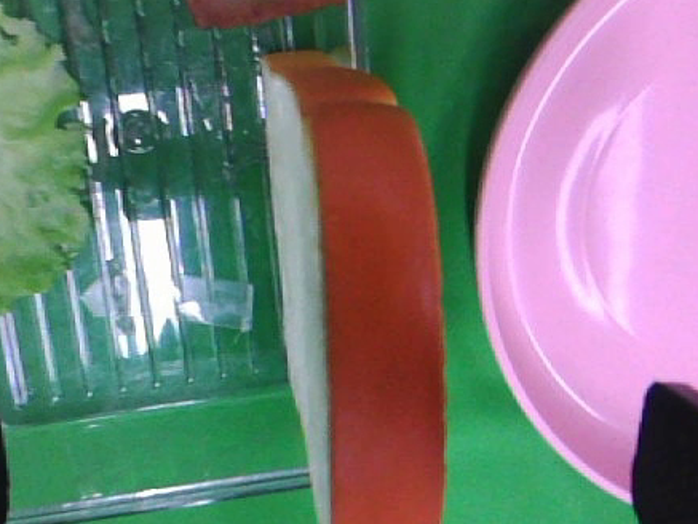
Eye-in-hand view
From where this photo was taken, how far away is pixel x=112, y=226? (in centimeters) Format: JSON
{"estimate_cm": 24.9}
How far away from the viewer does pixel x=408, y=82 sit? (in centimeters) Format: JSON
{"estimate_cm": 24.9}
Which of pixel x=355, y=374 and pixel x=202, y=189 is the camera farther from? Format: JSON
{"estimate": "pixel x=202, y=189"}
Estimate how far pixel x=112, y=226 lies from pixel x=355, y=374 in the physical scene. (in centimeters) Format: JSON
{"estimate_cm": 15.0}
What is the direct line distance between pixel x=408, y=82 and pixel x=83, y=251? (in centimeters) Format: JSON
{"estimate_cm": 11.7}
In this picture, how far from the camera is pixel x=83, y=251? (in centimeters) Format: JSON
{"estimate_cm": 25.0}
Checking: how far is pixel x=582, y=195 from my camera right now? (in centimeters) Format: JSON
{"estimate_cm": 25.9}
What is the depth value of pixel x=550, y=48? (in centimeters) Format: JSON
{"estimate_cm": 22.1}
